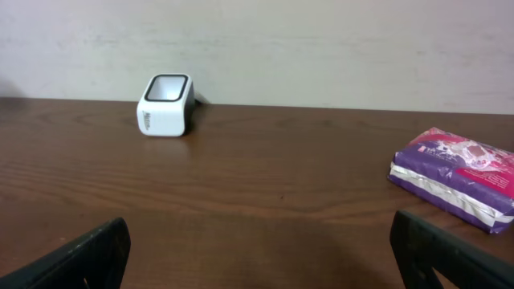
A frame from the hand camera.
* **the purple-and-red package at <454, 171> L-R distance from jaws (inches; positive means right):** +9.4
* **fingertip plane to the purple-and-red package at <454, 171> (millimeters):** 199
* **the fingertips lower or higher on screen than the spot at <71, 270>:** higher
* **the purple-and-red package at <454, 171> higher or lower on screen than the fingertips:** higher
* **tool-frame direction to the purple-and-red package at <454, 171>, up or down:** down
